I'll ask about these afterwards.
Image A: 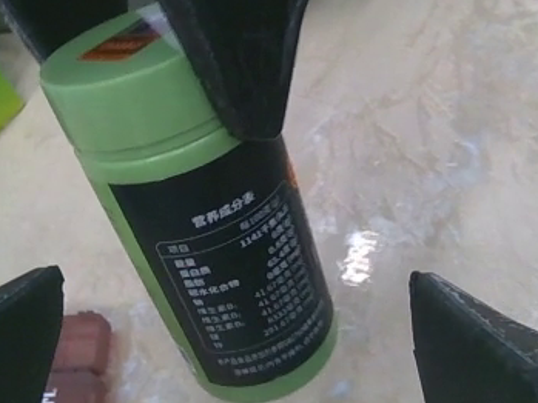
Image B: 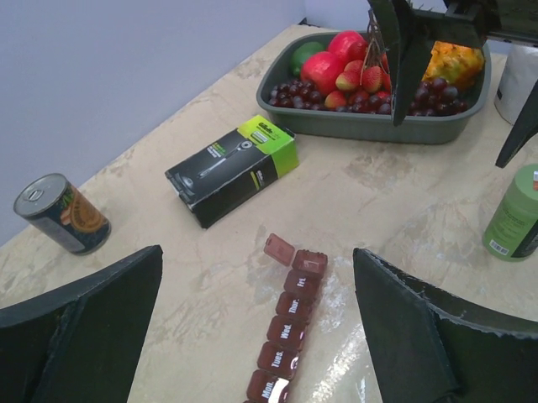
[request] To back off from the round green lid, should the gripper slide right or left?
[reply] Left
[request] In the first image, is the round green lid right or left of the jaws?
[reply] Left
